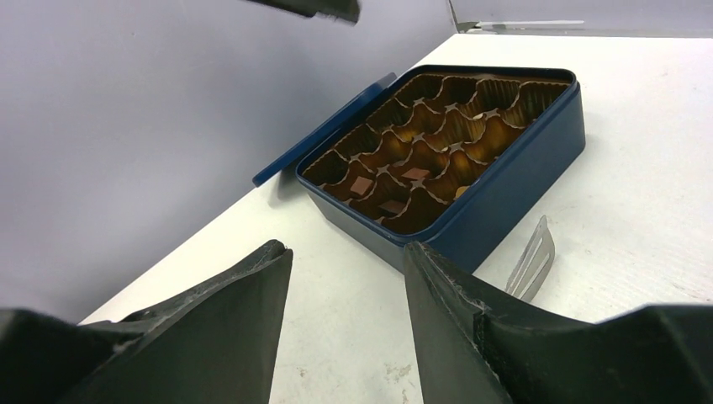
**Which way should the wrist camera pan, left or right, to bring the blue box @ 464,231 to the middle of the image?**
right

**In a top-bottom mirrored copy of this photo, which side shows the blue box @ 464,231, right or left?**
right

